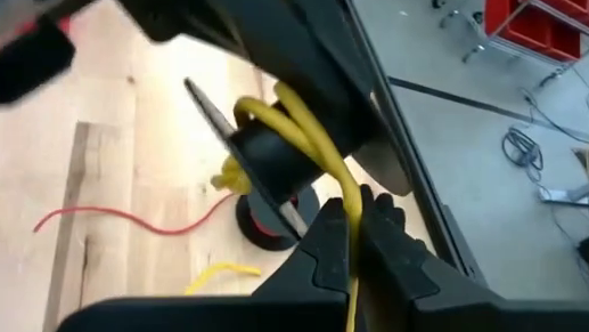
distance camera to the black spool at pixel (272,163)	0.10 m.
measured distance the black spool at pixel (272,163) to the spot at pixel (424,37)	2.89 m.
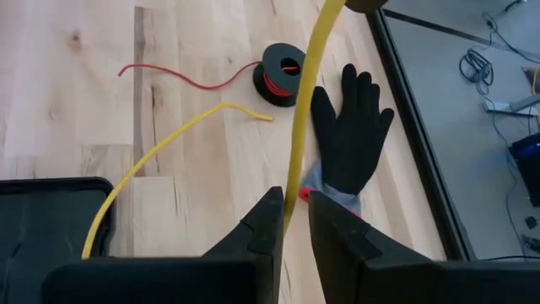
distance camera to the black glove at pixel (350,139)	0.34 m.
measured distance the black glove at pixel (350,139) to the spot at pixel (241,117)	0.14 m.
